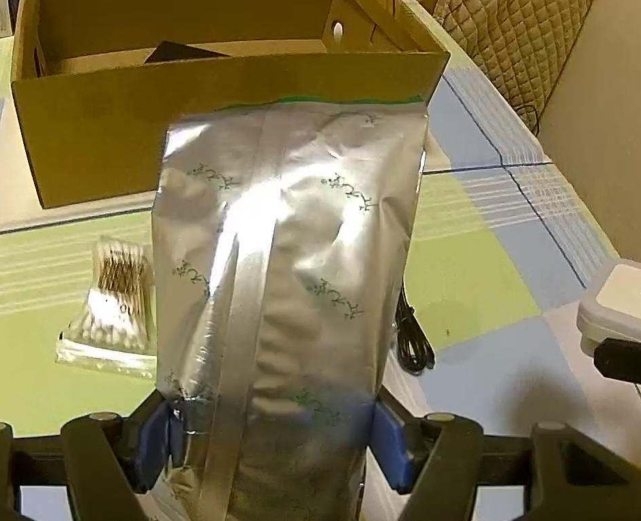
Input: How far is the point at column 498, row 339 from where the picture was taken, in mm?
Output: Maybe 398 millimetres.
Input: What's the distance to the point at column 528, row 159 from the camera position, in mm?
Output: That's 554 millimetres.
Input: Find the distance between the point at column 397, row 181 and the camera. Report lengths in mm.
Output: Roughly 134 millimetres from the viewpoint.
